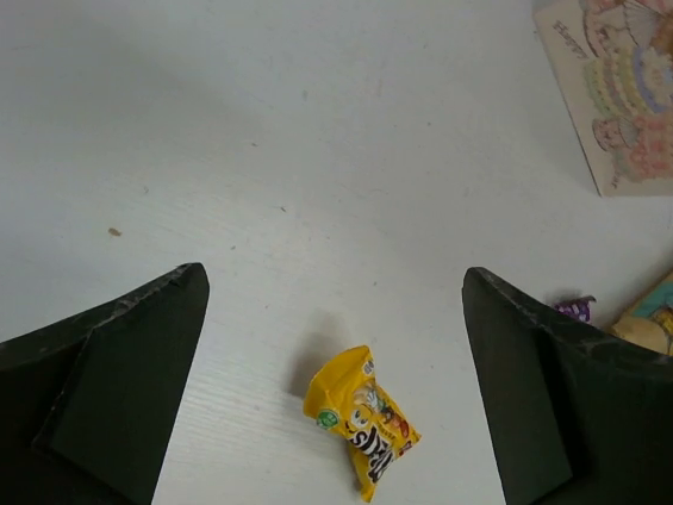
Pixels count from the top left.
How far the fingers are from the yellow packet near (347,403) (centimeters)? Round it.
18 centimeters.
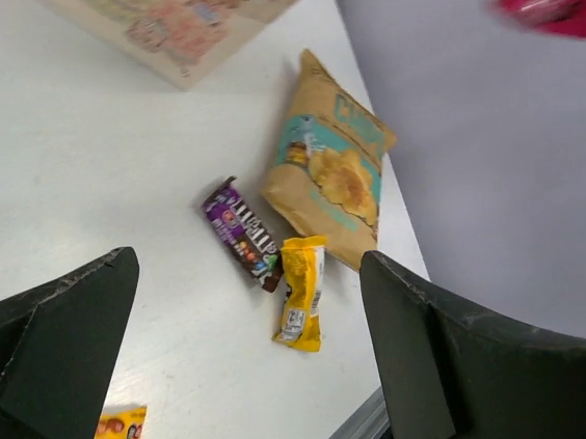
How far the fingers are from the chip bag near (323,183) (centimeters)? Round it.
36 centimeters.
